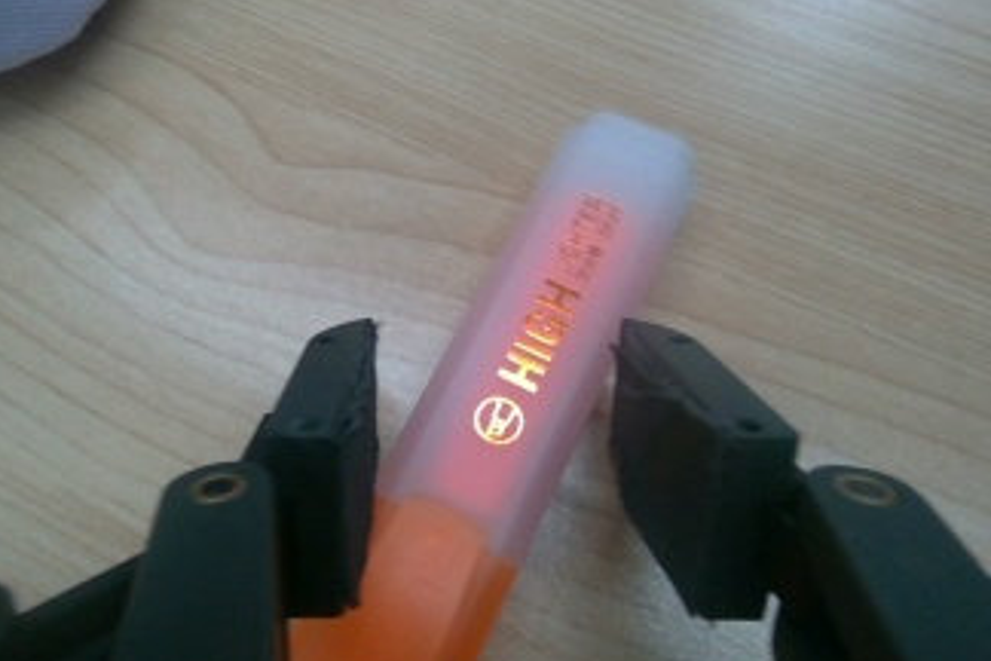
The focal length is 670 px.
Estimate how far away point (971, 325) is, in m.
0.12
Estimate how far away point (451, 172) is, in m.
0.13
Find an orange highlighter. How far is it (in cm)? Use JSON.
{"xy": [478, 454], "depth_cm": 8.5}
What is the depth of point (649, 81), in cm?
14.3
